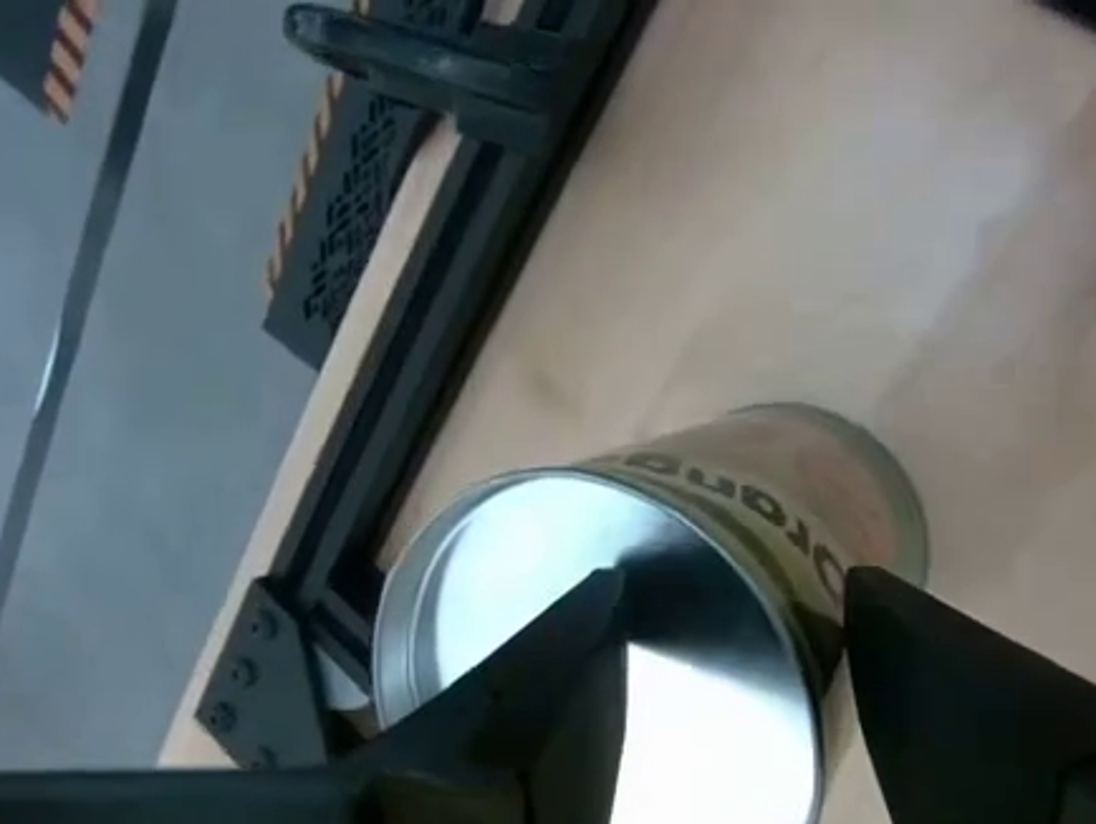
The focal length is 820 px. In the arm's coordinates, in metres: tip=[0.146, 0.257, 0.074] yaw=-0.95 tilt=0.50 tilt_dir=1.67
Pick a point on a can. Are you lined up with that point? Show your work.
Can: at (761, 501)
Spot straight below the gripper: (735, 607)
Offset right in the image ≈ -0.001 m
Offset up in the image ≈ 0.013 m
Image right, in the arm's axes = (cos(yaw), sin(yaw)) = (cos(-0.95), sin(-0.95)) = (0.582, -0.813)
Image up, in the arm's axes = (-sin(yaw), cos(yaw)) = (0.813, 0.582)
Move = offset right × image right + offset up × image up = -0.001 × (0.582, -0.813) + 0.013 × (0.813, 0.582) = (0.010, 0.008) m
Target = tip + move = (0.146, 0.257) + (0.010, 0.008) = (0.156, 0.265) m
Length of the move = √(0.010² + 0.008²) = 0.013 m
Lined up (within 0.02 m)? 0.013 < 0.02, so yes
